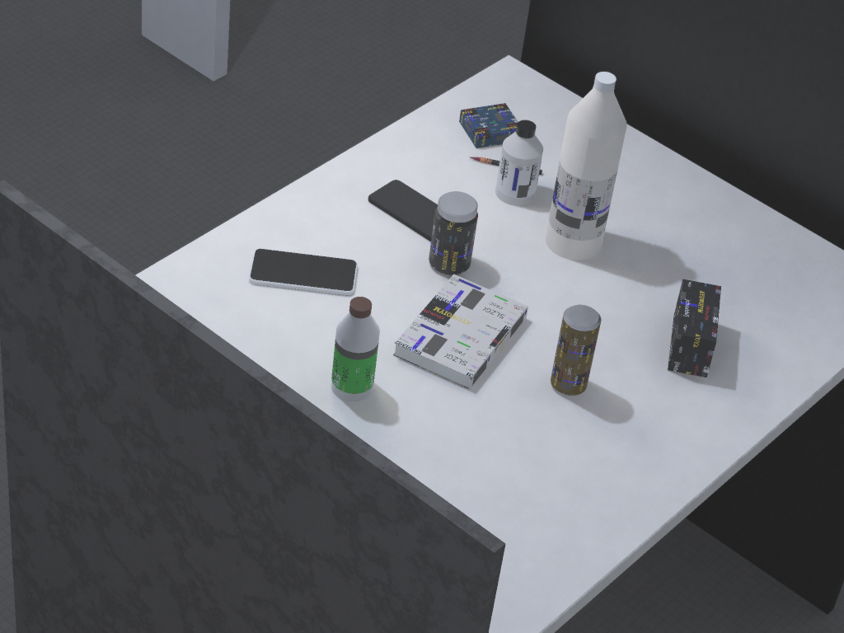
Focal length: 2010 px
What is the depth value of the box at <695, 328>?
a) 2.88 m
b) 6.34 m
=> a
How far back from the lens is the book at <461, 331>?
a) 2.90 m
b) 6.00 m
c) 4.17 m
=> a
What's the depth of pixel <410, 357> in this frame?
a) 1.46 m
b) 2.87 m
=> b
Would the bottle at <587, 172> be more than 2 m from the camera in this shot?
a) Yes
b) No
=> a
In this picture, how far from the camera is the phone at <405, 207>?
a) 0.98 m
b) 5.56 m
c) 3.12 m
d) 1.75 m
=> c
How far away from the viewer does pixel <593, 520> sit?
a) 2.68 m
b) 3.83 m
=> a
